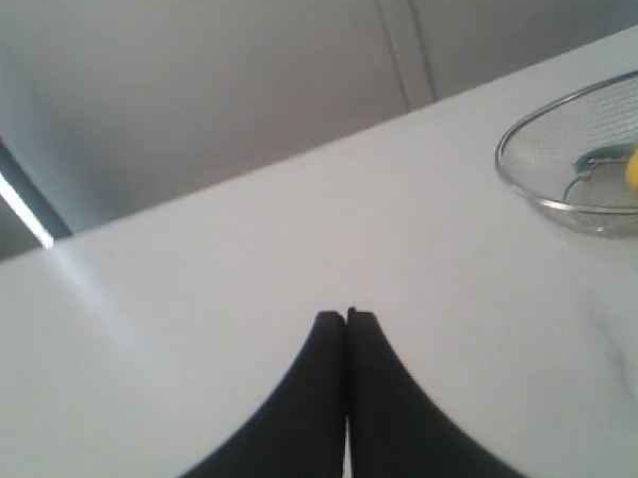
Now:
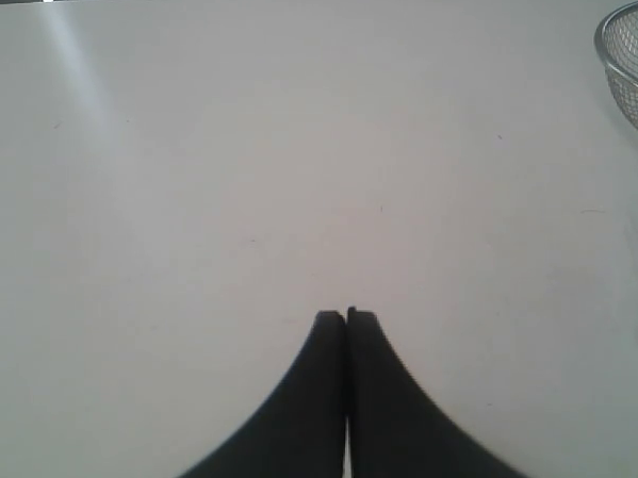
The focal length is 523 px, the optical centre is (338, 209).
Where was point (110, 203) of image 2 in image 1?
[138, 437]
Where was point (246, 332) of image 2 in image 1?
out of view
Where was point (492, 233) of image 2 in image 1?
[469, 361]
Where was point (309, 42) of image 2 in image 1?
[274, 219]
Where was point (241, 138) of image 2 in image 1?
[236, 333]
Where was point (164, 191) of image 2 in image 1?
[182, 408]
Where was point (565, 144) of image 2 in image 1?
[508, 253]
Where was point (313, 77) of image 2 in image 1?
[285, 252]
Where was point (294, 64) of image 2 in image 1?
[266, 245]
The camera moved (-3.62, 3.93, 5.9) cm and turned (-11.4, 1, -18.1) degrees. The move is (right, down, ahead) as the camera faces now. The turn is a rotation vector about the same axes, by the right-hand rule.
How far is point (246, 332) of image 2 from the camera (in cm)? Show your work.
In image 1: out of view, so can't triangulate
Estimated depth ~ 28.2 cm
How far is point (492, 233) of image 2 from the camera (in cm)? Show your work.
In image 1: (469, 361)
Lens distortion: small
With the camera's turn undone = (469, 361) rotated by (11.4, -1, 18.1) degrees = (419, 284)
Disparity in x = 419 - 492 = -73 px
Pixels from centre = 419 - 338 = 81 px
Depth = (focal length * move right - pixels from centre * move ahead) / disparity = (523 * (-3.62) - 81 * 5.9) / (-73) = (-1893.26 - 477.9) / (-73) = -2371.16 / (-73) = 32.5 cm
